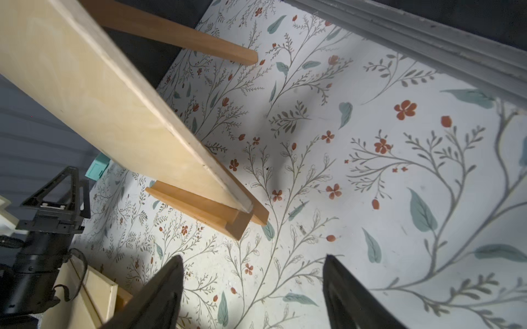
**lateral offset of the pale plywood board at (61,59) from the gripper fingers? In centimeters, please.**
10.8 centimeters to the left

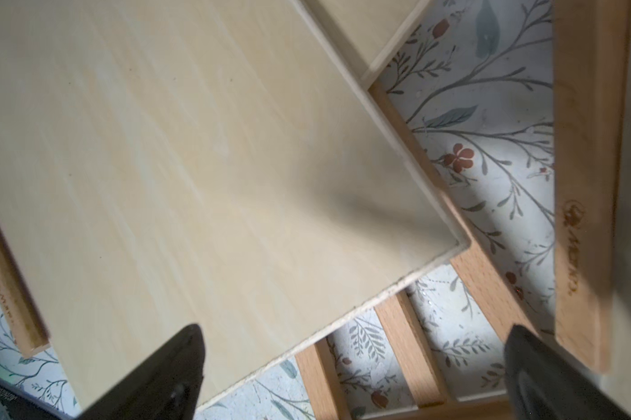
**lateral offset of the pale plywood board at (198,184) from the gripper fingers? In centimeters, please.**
8.0 centimeters to the left

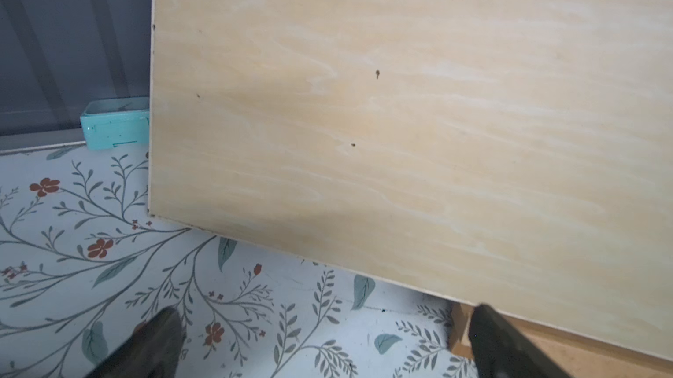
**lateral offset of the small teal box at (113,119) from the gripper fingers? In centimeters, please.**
18.8 centimeters to the left

